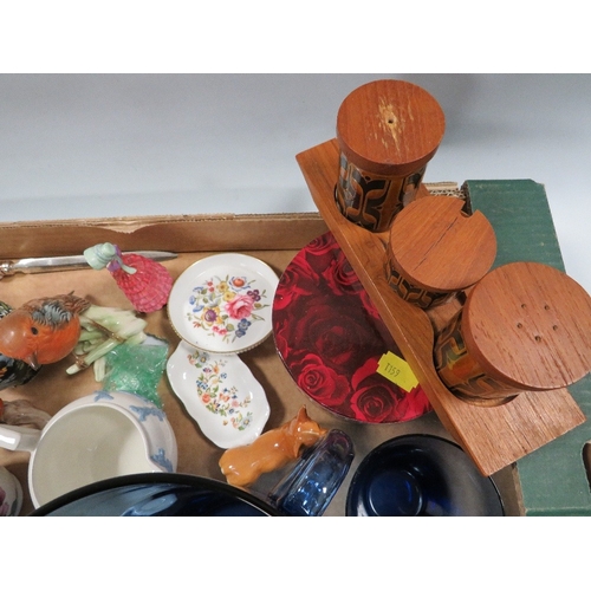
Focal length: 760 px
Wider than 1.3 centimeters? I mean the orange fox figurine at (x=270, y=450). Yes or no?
yes
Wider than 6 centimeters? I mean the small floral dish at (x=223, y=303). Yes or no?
yes
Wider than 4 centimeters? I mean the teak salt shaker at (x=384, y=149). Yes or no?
yes
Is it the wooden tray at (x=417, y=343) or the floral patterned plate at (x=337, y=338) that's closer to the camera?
wooden tray
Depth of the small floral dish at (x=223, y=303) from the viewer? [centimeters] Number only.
73.2
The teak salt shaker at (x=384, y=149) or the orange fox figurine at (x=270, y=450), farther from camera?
orange fox figurine
